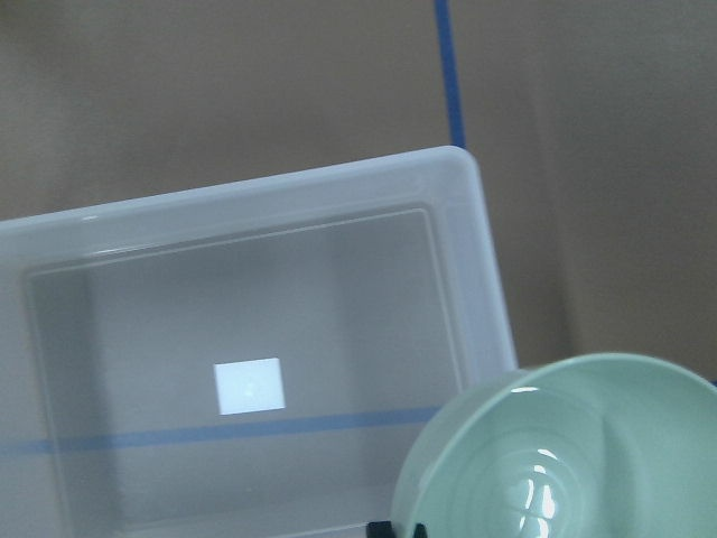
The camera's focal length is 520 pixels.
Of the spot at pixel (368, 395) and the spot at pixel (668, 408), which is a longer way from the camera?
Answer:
spot at pixel (368, 395)
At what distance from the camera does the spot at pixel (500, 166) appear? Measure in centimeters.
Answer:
36.6
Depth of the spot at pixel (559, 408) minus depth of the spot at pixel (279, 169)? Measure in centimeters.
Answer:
-16.1
